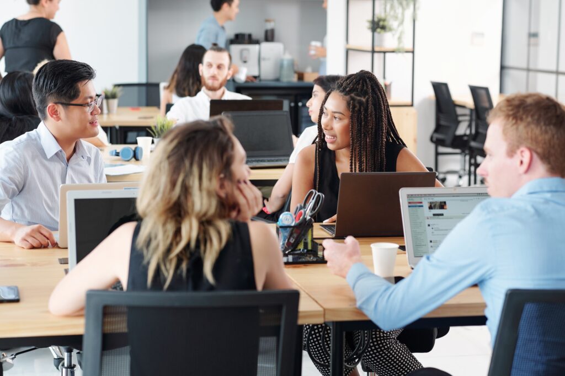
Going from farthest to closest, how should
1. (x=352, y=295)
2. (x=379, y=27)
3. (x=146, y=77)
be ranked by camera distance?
(x=146, y=77), (x=379, y=27), (x=352, y=295)

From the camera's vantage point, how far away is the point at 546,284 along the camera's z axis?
1441mm

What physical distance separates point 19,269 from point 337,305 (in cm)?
88

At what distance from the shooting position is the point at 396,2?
6848 millimetres

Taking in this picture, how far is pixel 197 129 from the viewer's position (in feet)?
4.65

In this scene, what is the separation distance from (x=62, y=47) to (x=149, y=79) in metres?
3.37

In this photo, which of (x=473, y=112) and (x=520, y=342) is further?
(x=473, y=112)

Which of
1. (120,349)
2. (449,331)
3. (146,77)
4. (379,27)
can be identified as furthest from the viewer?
(146,77)

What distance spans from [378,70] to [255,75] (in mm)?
1953

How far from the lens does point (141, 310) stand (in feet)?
4.19

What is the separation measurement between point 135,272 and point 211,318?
0.73 ft

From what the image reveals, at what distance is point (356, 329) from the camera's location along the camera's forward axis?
168 centimetres

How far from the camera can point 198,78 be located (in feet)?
17.8

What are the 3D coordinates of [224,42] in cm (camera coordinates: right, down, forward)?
(-51, -129, 675)

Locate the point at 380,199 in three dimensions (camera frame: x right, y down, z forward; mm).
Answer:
(300, 34, 2326)

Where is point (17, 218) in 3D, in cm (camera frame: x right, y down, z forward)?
(-90, 10, 258)

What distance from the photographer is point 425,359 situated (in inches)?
127

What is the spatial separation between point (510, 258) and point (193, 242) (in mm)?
601

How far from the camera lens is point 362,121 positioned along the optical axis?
278 centimetres

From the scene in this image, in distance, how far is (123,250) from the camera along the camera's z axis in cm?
147

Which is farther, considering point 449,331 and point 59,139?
point 449,331

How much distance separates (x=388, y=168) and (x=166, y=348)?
163 centimetres
